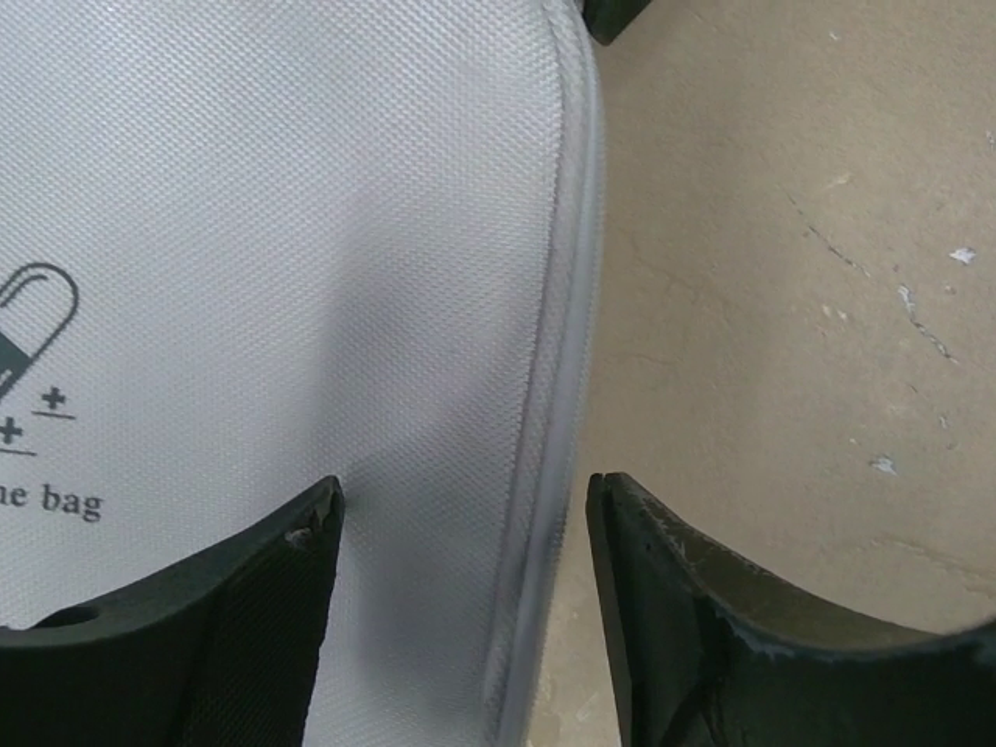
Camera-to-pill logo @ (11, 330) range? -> The camera is 160 millimeters from the pill logo @ (11, 330).
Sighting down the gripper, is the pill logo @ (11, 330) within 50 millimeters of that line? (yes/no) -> no
